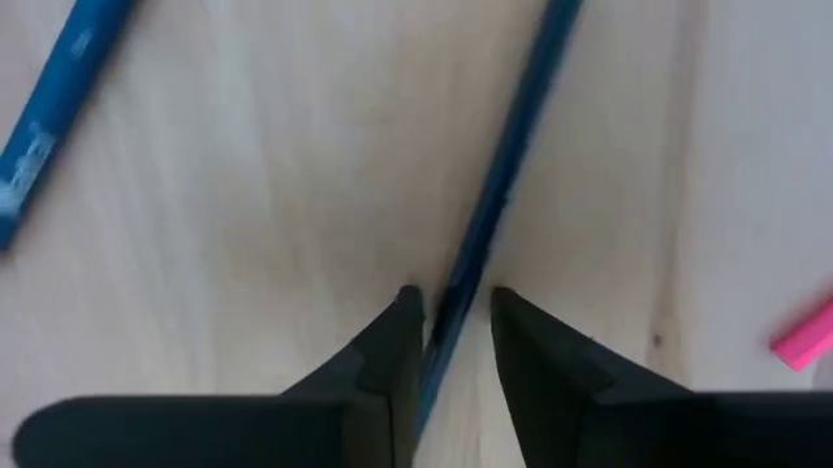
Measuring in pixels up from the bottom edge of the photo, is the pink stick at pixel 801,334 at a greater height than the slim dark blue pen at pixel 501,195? no
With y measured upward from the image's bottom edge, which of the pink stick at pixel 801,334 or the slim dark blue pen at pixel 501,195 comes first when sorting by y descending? the slim dark blue pen
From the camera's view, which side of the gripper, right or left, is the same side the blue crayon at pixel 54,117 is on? left
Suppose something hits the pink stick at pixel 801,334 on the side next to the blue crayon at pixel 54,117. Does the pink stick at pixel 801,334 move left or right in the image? right
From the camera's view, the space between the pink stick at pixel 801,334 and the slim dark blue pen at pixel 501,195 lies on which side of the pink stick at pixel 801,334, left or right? left
